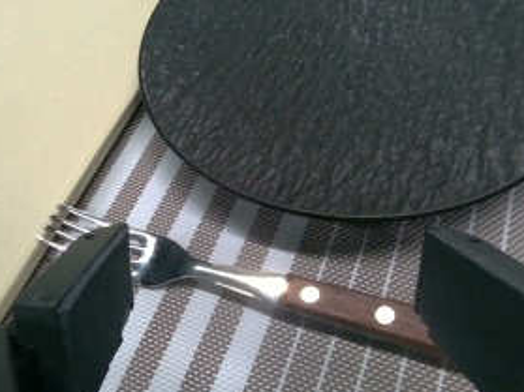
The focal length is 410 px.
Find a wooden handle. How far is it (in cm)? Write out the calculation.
Position in the image: (382, 317)
Edge pixels: (361, 332), (371, 298)
Span in pixels = √((371 - 361)² + (332 - 298)²) = 35 px
Actual span ≈ 1.3 cm
Distance = focal length × actual span / span in pixels = 410 × 1.3 / 35 = 15.2 cm
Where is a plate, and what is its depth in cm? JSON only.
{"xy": [354, 107], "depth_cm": 18.9}
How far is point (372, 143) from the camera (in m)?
0.176
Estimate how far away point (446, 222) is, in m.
0.173
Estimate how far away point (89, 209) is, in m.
0.197
